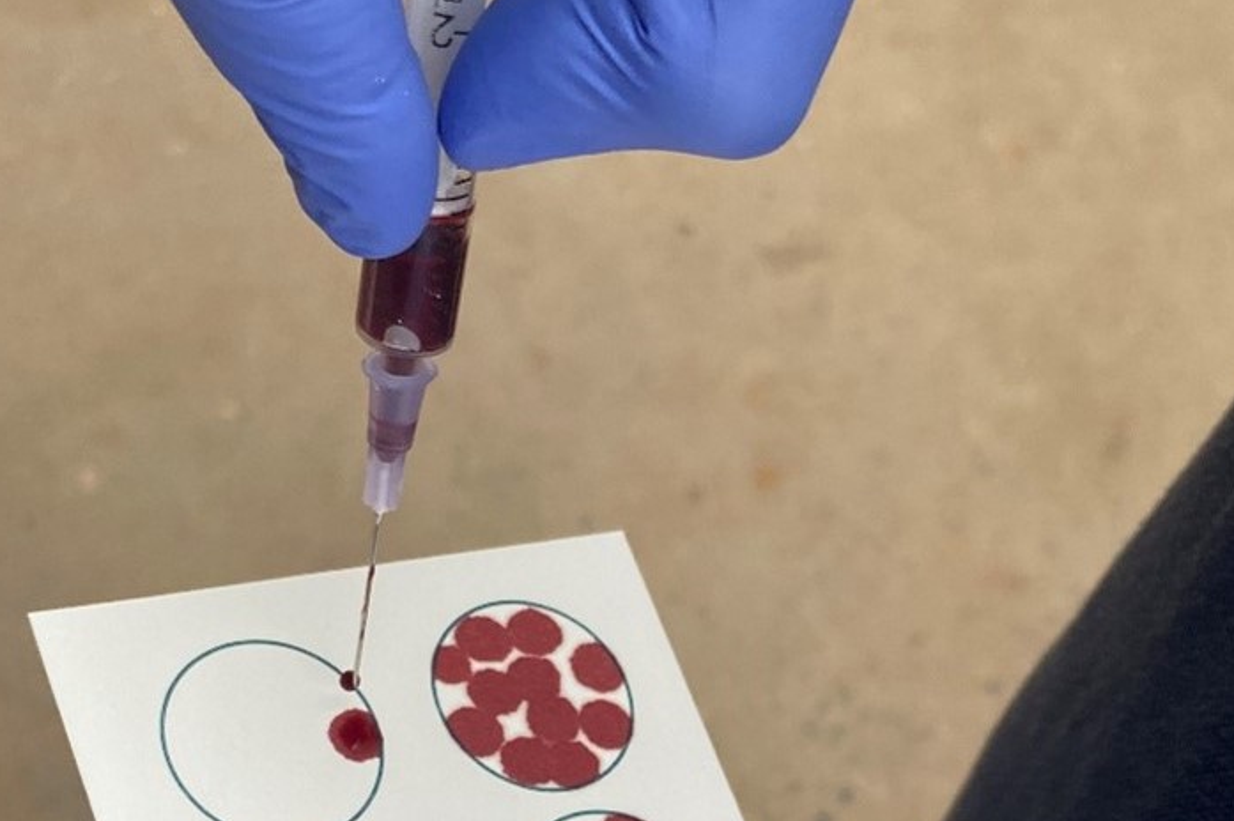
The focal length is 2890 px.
Distance (the spot at pixel x=80, y=340, the circle filled with red blood dot at x=533, y=694) ... 13.0 centimeters
estimated depth of the circle filled with red blood dot at x=533, y=694 ... 30.8 centimeters
estimated depth of the spot at pixel x=177, y=489 ... 40.3 centimeters
straight-line distance the spot at pixel x=544, y=126 to the spot at pixel x=177, y=489 ... 15.0 centimeters
the spot at pixel x=80, y=340 distance to camera ... 41.2 centimeters
the spot at pixel x=393, y=675 depth value ... 30.7 centimeters
